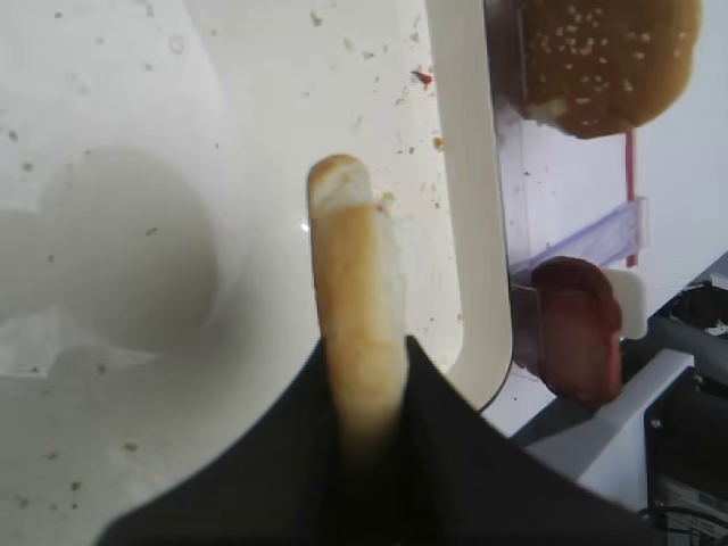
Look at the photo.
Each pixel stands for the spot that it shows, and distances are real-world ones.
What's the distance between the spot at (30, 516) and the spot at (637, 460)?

0.390 m

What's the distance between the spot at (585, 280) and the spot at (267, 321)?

0.161 m

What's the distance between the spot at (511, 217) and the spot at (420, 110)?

0.093 m

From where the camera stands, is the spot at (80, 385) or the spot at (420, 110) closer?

the spot at (80, 385)

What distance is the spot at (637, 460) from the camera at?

0.408 m

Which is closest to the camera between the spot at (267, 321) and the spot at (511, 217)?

the spot at (267, 321)

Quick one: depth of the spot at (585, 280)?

0.278 m

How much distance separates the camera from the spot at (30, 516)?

0.166 m

